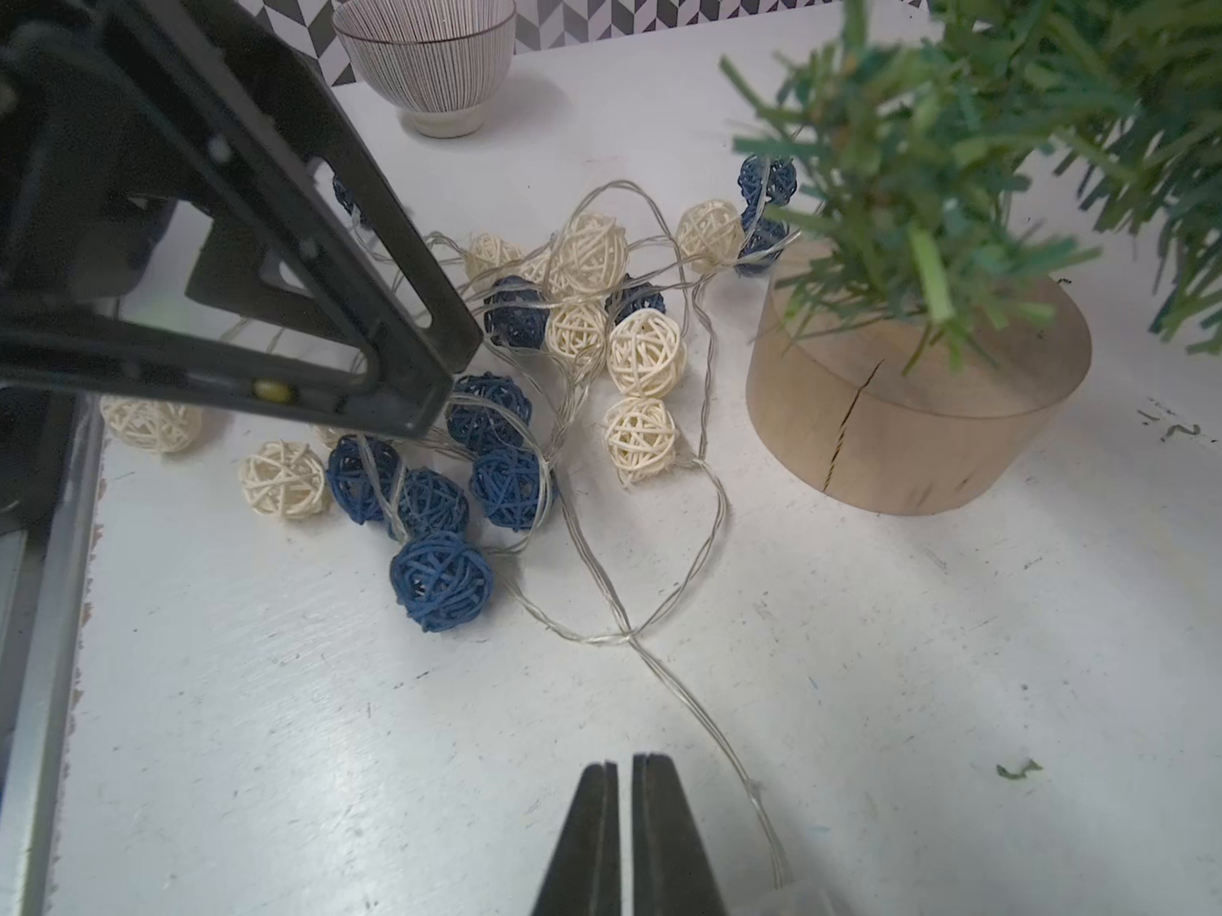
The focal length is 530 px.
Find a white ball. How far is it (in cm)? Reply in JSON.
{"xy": [646, 355], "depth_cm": 21.1}
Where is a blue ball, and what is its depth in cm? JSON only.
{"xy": [442, 574], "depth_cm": 16.3}
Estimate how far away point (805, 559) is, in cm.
19.4
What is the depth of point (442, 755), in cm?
15.4
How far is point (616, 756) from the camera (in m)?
0.15
